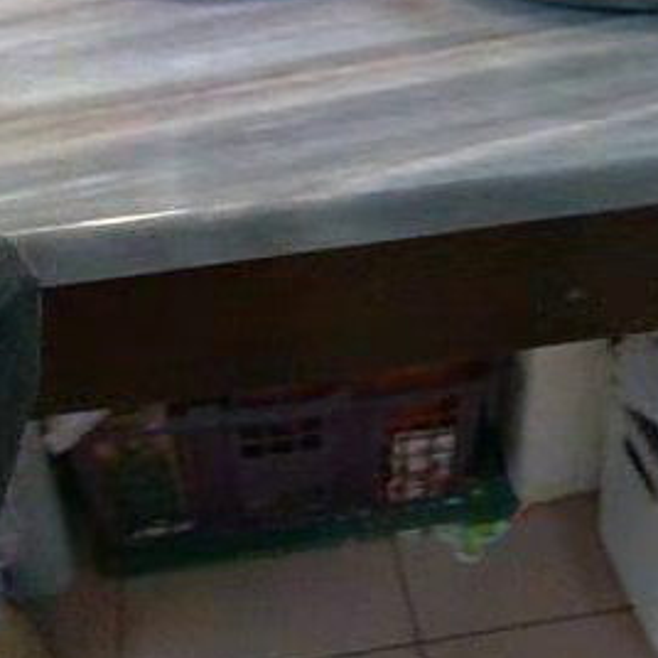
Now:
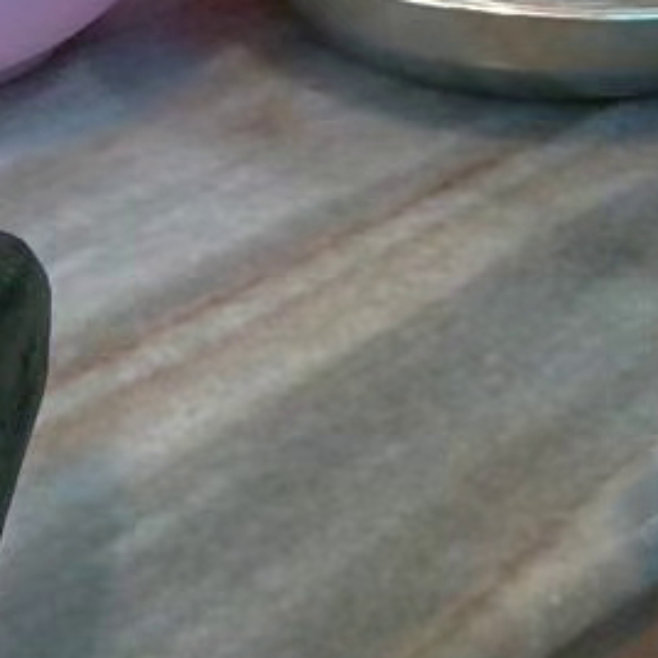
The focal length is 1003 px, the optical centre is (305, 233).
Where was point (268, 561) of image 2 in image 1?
[312, 143]
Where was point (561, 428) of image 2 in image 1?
[481, 126]
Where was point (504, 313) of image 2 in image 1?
[485, 86]
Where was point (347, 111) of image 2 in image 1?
[459, 2]
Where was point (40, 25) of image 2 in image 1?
out of view
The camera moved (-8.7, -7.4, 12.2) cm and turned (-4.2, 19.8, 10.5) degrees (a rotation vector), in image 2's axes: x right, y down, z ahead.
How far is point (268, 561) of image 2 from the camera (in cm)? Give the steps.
Same point in image 1: (312, 143)
Lens distortion: small
With the camera's turn undone = (312, 143) rotated by (4.2, -19.8, -10.5) degrees = (-74, 94)
Shift in y = 94 - 561 = -467 px
Pixels from centre = 94 - 233 = -139 px
Depth = (focal length * move down - pixels from centre * move ahead) / shift = (1003 * (-7.4) - (-139) * 12.2) / (-467) = (-7422.2 - (-1695.8)) / (-467) = -5726.4 / (-467) = 12.3 cm
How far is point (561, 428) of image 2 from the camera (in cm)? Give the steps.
Same point in image 1: (481, 126)
Lens distortion: small
With the camera's turn undone = (481, 126) rotated by (4.2, -19.8, -10.5) degrees = (103, 52)
Shift in x = 103 - 561 = -458 px
Pixels from centre = 103 - 305 = -202 px
Depth = (focal length * move right - pixels from centre * move ahead) / shift = (1003 * (-8.7) - (-202) * 12.2) / (-458) = (-8726.1 - (-2464.4)) / (-458) = -6261.7 / (-458) = 13.7 cm
